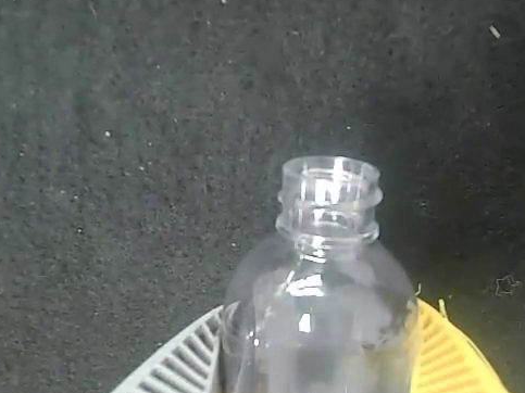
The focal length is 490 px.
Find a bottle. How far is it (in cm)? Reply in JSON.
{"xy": [321, 339], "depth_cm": 10.0}
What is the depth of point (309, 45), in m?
0.12
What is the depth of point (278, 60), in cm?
11.9
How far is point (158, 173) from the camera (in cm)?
13.2
